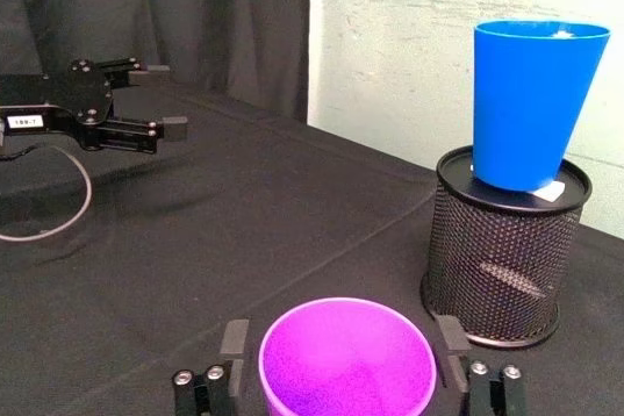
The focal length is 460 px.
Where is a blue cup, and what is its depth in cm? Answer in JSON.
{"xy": [535, 66], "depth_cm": 20.8}
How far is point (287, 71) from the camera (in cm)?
94.7
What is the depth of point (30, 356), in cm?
26.6
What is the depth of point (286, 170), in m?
0.509
